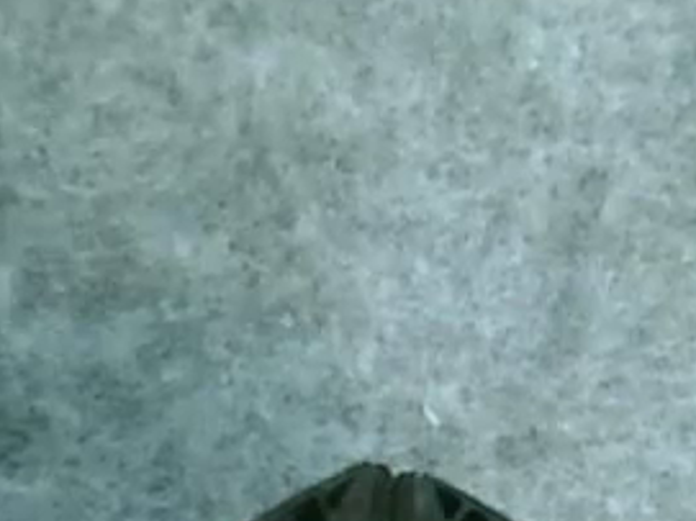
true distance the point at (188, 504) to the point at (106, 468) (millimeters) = 10
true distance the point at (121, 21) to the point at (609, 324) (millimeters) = 68
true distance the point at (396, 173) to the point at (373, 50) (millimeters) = 15
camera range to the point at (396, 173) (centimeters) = 13.9
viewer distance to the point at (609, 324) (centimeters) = 13.8
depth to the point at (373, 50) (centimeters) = 14.1
